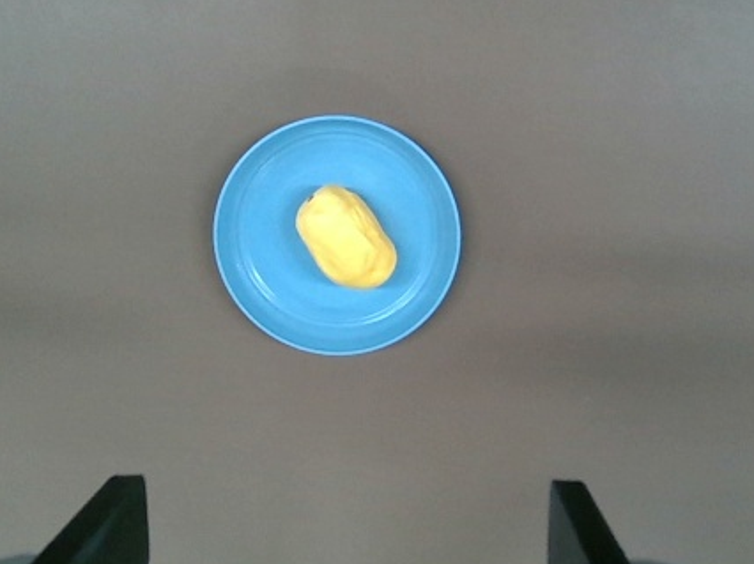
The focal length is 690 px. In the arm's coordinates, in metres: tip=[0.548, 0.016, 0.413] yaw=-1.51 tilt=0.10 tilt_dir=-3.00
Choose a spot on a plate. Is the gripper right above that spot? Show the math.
Plate: at (275, 280)
Where the gripper would land: (376, 216)
Gap right in the picture ≈ -0.087 m
Gap up in the picture ≈ -0.057 m
Picture right, in the arm's axes = (cos(yaw), sin(yaw)) = (cos(-1.51), sin(-1.51)) = (0.061, -0.998)
Picture up, in the arm's axes = (-sin(yaw), cos(yaw)) = (0.998, 0.061)
Move = gap right · picture right + gap up · picture up = -0.087 · (0.061, -0.998) + (-0.057) · (0.998, 0.061) = (-0.062, 0.083) m
Target = tip + move = (0.548, 0.016) + (-0.062, 0.083) = (0.486, 0.099) m
Length of the move = √((-0.062)² + 0.083²) = 0.104 m
Lined up (within 0.02 m)? 0.104 ≥ 0.02, so no
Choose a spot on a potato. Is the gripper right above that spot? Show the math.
Potato: at (346, 239)
Where the gripper would land: (376, 216)
Gap right in the picture ≈ -0.024 m
Gap up in the picture ≈ -0.014 m
Picture right, in the arm's axes = (cos(yaw), sin(yaw)) = (cos(-1.51), sin(-1.51)) = (0.061, -0.998)
Picture up, in the arm's axes = (-sin(yaw), cos(yaw)) = (0.998, 0.061)
Move = gap right · picture right + gap up · picture up = -0.024 · (0.061, -0.998) + (-0.014) · (0.998, 0.061) = (-0.015, 0.023) m
Target = tip + move = (0.548, 0.016) + (-0.015, 0.023) = (0.533, 0.039) m
Length of the move = √((-0.015)² + 0.023²) = 0.027 m
Lined up (within 0.02 m)? 0.027 ≥ 0.02, so no
